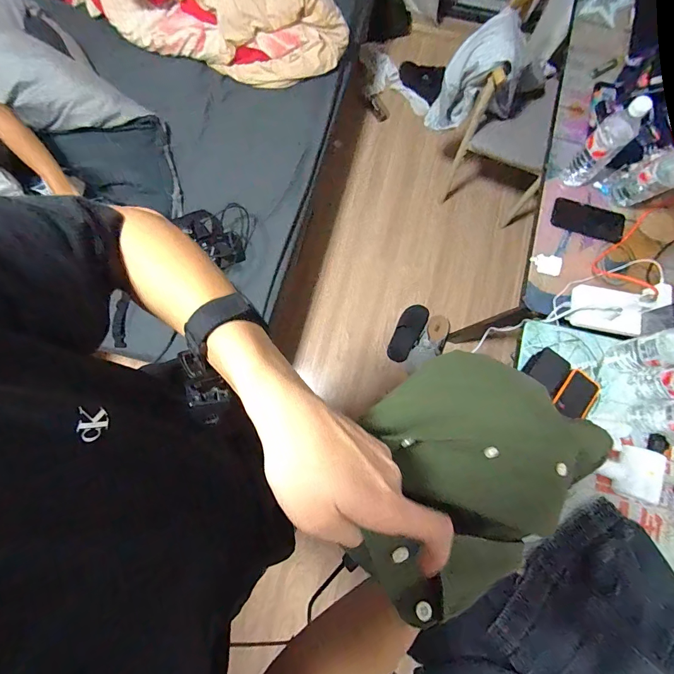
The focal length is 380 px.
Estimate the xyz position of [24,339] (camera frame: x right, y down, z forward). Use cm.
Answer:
(-17.8, 0.1, 21.5)

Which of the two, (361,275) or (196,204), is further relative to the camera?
(361,275)

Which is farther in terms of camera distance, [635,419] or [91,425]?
[635,419]

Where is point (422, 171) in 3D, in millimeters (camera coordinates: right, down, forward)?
(379, -734, 1678)

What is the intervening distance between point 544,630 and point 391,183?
159.5 centimetres

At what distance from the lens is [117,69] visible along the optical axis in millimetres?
1345

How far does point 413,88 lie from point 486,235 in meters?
0.744

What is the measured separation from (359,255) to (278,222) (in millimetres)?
526

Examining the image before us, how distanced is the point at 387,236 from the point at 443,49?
1003 millimetres

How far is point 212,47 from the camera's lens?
1235 mm

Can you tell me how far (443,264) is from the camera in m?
1.542

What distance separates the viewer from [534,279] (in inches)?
33.96

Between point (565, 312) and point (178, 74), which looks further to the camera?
point (178, 74)

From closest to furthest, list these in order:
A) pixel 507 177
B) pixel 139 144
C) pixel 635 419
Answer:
pixel 635 419 → pixel 139 144 → pixel 507 177

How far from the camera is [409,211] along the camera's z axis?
5.441ft

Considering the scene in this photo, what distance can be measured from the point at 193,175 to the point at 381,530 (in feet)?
4.495

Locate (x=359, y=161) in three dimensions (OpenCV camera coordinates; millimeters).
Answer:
(102, -798, 1717)

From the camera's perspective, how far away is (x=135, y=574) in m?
0.273

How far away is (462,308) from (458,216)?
490 mm

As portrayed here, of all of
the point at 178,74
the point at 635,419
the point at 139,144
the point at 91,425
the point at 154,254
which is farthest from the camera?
the point at 178,74

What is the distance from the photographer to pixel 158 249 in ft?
1.073

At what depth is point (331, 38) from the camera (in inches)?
48.72

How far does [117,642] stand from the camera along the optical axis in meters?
0.238
